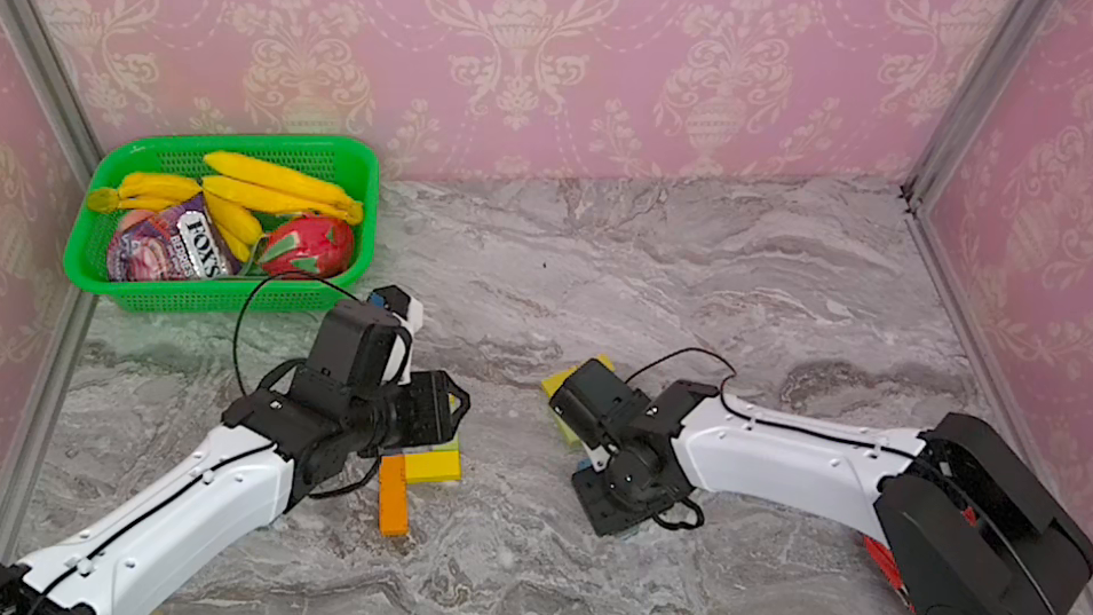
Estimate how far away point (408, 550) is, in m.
0.90
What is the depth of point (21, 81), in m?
1.06
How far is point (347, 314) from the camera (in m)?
0.67
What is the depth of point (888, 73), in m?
1.11
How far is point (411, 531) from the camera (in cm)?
91.3
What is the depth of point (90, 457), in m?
0.97
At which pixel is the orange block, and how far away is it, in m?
(395, 507), 0.923 m
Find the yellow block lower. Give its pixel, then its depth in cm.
(428, 466), 94.5 cm
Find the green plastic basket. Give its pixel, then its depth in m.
(350, 165), 1.147 m
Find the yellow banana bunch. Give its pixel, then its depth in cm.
(234, 189), 110.4 cm
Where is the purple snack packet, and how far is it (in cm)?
(181, 241), 107.1 cm
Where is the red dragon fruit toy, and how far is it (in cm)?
(313, 247), 105.8 cm
